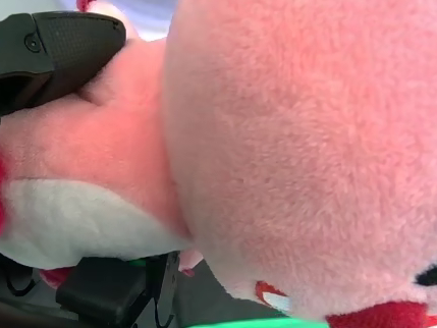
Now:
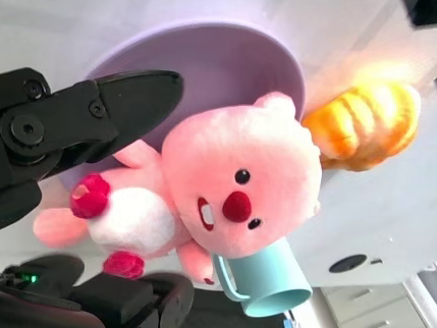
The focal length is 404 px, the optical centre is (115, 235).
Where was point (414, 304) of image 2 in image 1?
out of view
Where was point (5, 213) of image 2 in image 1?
on the gripper
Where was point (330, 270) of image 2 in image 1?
out of view
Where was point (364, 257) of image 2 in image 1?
out of view
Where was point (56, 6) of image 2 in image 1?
out of view
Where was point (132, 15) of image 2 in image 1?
out of view
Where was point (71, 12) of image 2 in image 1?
out of view
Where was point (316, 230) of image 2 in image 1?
out of view
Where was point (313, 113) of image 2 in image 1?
out of view
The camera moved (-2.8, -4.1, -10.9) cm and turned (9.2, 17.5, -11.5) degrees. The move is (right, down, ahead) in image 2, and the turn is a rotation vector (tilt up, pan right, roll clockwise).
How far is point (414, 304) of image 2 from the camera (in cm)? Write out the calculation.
In image 1: out of view, so can't triangulate
Depth ≈ 143.1 cm
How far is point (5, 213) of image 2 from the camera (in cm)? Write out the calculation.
In image 1: it moves with the camera, so can't triangulate
Depth ≈ 8.2 cm
